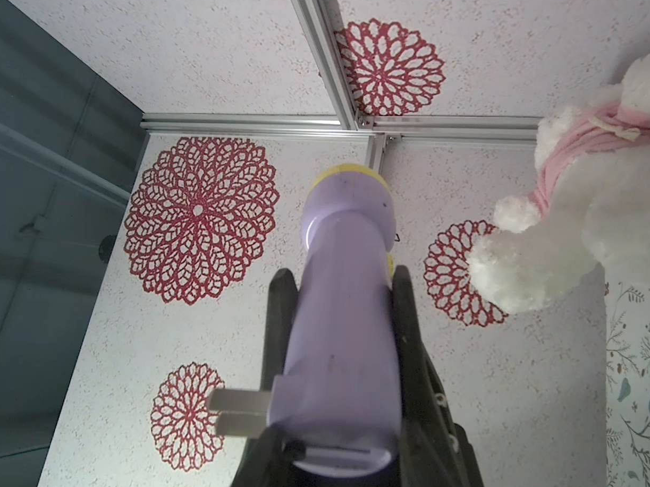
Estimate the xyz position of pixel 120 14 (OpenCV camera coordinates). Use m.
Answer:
(-0.323, -0.339, 0.583)

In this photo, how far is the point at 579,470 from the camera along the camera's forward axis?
1.561 feet

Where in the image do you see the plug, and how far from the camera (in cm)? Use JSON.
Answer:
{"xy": [236, 413], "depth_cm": 10.3}

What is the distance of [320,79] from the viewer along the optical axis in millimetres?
624

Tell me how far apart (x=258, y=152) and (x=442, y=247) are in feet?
1.428

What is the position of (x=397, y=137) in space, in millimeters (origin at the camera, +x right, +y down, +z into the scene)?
(141, -192, 683)

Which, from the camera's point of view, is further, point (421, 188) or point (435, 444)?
point (421, 188)

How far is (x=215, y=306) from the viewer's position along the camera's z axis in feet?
2.346

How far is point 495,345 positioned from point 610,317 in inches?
6.32

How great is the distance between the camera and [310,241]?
0.146m

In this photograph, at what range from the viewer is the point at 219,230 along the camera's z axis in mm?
760

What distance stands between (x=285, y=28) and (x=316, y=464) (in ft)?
1.877

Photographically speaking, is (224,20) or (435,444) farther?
(224,20)

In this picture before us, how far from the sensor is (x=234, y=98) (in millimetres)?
733

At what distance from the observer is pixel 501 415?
1.712 feet

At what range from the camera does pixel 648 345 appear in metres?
0.349

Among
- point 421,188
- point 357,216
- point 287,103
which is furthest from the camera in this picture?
point 287,103

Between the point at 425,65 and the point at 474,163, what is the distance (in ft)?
0.632
